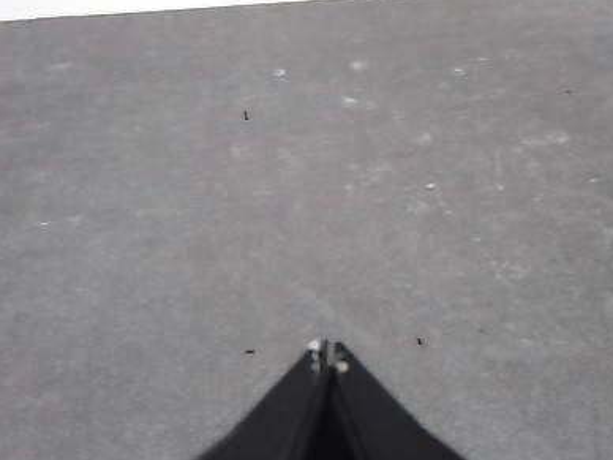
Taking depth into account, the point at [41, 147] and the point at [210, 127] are 11 centimetres apart.
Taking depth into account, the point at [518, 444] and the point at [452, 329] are 6 centimetres apart.
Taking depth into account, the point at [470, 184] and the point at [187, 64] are 30 centimetres apart.
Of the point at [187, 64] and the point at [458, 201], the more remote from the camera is the point at [187, 64].
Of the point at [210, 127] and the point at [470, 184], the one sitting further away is the point at [210, 127].
